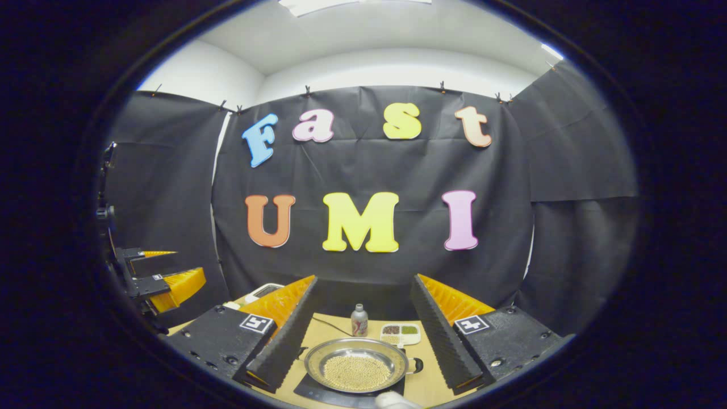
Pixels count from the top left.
**Question:** Estimate how far from the lens the surface at <433, 314> is.
**Answer:** 8.9cm

**Question:** What's the depth of the surface at <301, 89> in this frame?
**Answer:** 112.9cm

**Question:** What's the as-the-crow-flies distance from the surface at <433, 314> to the surface at <447, 127>?
**Answer:** 101.6cm

**Question:** How far does the camera sit from the surface at <326, 212>?
**Answer:** 85.1cm

**Question:** How long would a straight line from the surface at <301, 89> to the surface at <242, 259> be?
**Answer:** 147.2cm

**Question:** How far does the surface at <447, 127> lie from the point of view of this shot?
**Answer:** 83.0cm

**Question:** For this image, determine the depth of the surface at <364, 150>.
**Answer:** 88.3cm

